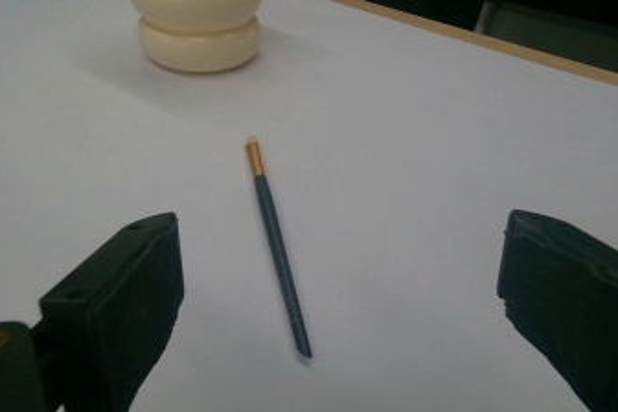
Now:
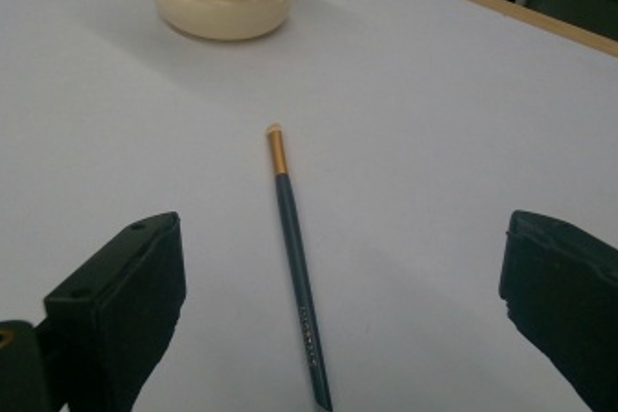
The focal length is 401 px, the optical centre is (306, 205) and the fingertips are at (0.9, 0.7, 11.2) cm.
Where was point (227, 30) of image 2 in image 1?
[204, 63]
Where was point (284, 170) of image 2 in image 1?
[263, 176]
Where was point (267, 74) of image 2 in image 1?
[243, 98]
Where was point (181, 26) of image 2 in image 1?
[164, 62]
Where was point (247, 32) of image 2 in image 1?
[223, 64]
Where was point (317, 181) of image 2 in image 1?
[292, 183]
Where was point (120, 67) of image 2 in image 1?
[110, 99]
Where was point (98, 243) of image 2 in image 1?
[94, 244]
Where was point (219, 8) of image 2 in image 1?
[197, 44]
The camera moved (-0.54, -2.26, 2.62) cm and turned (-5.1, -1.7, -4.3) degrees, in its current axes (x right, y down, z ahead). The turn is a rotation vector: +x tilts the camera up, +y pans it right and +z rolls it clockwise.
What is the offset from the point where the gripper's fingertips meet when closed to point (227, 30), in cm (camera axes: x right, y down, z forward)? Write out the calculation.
In image 1: (204, 63)
Lens distortion: small
Corrected for the turn = (204, 63) rotated by (5.1, 1.7, 4.3) degrees = (226, 15)
Shift in y = 15 − 30 = -15 px
Pixels from centre = 15 − 205 = -190 px
Depth = (focal length × move down − pixels from centre × move ahead) ÷ shift = (401 × (-2.26) − (-190) × 2.62) ÷ (-15) = (-906.26 − (-497.8)) ÷ (-15) = -408.46 ÷ (-15) = 27.2 cm
Right of the camera = (x − centre x) × depth ÷ focal length = (227 − 306) × 27.2 ÷ 401 = -5.4 cm
Down from the camera = (y − centre y) × depth ÷ focal length = (30 − 205) × 27.2 ÷ 401 = -11.9 cm
Offset = (right, down, depth) − fingertips = (-5.4, -11.9, 27.2) − (0.9, 0.7, 11.2) = (-6.3, -12.6, 16.0) cm
Between the fingers? no
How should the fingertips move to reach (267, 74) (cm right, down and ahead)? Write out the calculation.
In image 1: (243, 98)
Lens distortion: small
Corrected for the turn = (243, 98) rotated by (5.1, 1.7, 4.3) degrees = (263, 55)
Shift in y = 55 − 74 = -19 px
Pixels from centre = 55 − 205 = -150 px
Depth = (focal length × move down − pixels from centre × move ahead) ÷ shift = (401 × (-2.26) − (-150) × 2.62) ÷ (-19) = (-906.26 − (-393)) ÷ (-19) = -513.26 ÷ (-19) = 27.0 cm
Right of the camera = (x − centre x) × depth ÷ focal length = (267 − 306) × 27.0 ÷ 401 = -2.6 cm
Down from the camera = (y − centre y) × depth ÷ focal length = (74 − 205) × 27.0 ÷ 401 = -8.8 cm
Offset = (right, down, depth) − fingertips = (-2.6, -8.8, 27.0) − (0.9, 0.7, 11.2) = (-3.5, -9.5, 15.8) cm
Between the fingers? no
